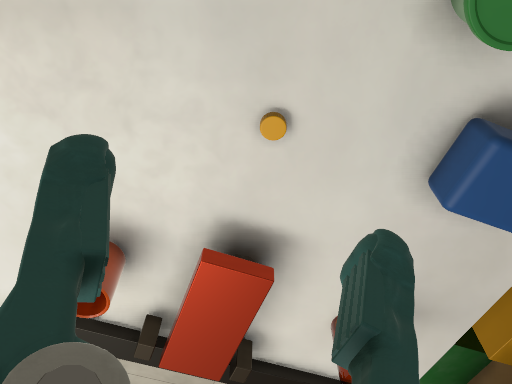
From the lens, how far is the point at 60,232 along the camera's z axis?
82 mm

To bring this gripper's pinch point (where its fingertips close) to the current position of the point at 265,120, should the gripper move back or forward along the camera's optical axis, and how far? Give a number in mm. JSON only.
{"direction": "forward", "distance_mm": 295}

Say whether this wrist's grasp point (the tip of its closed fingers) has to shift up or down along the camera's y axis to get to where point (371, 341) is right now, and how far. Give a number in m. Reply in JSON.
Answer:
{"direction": "down", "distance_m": 0.028}

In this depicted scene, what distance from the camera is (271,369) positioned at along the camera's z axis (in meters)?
0.642

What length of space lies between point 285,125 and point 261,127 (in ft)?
0.081

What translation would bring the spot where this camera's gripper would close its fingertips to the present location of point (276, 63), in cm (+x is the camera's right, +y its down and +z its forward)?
(2.5, -13.2, 27.6)

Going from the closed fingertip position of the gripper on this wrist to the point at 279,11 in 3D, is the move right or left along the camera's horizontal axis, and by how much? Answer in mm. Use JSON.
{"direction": "right", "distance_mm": 27}

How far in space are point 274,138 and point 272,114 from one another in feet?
0.083

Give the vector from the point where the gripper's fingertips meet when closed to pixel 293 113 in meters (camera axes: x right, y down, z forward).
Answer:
(0.044, -0.088, 0.303)

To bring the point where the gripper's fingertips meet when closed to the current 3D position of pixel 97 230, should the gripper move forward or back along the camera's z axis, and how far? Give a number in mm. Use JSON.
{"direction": "back", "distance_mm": 37}

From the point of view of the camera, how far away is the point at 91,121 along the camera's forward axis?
0.435m

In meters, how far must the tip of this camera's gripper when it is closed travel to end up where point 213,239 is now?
0.402

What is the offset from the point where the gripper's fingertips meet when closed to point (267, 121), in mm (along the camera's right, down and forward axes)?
(17, -78, 296)

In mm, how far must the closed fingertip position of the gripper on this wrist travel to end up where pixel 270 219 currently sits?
379

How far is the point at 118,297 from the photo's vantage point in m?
0.577

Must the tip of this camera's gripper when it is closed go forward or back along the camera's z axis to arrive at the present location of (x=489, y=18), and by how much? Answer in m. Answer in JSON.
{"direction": "forward", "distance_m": 0.198}

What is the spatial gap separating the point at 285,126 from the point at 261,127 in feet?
0.081

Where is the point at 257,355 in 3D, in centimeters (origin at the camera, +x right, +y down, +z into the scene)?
(0.2, 25.6, 64.2)

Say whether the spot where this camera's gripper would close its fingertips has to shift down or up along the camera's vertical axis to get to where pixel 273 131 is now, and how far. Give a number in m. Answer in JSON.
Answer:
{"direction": "up", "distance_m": 0.069}

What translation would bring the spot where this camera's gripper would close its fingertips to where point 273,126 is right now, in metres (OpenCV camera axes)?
(0.023, -0.074, 0.299)
